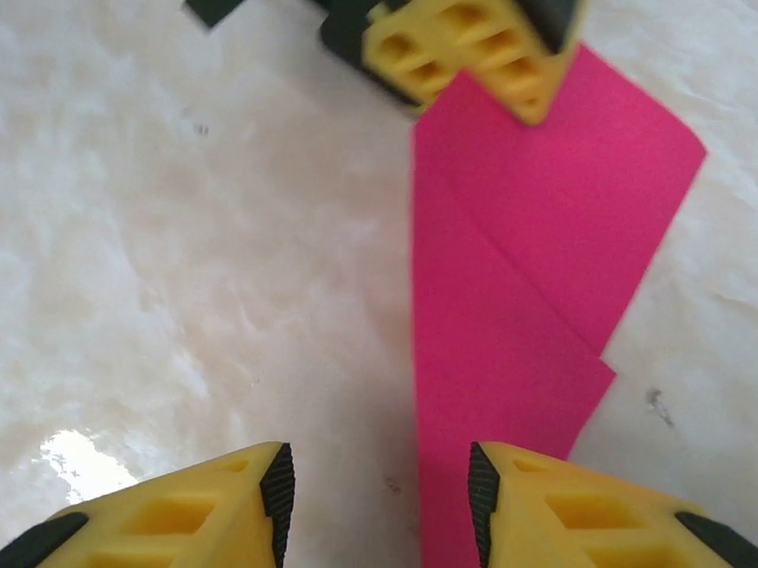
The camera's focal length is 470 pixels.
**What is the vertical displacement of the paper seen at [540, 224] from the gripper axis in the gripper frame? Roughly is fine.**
Up by 24 millimetres

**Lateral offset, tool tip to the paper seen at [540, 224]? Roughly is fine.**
Right by 55 millimetres

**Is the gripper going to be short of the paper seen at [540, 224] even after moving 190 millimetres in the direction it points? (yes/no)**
No

